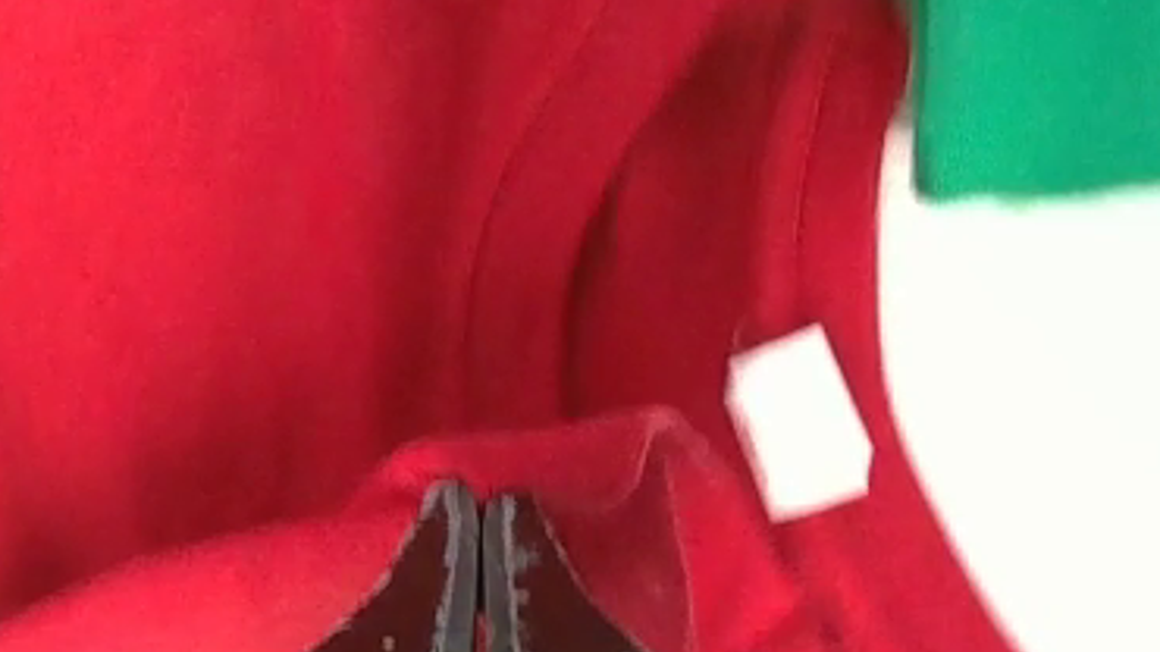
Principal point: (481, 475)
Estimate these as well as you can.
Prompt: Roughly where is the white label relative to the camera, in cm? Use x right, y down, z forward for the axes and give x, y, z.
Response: (5.7, -1.4, 22.5)

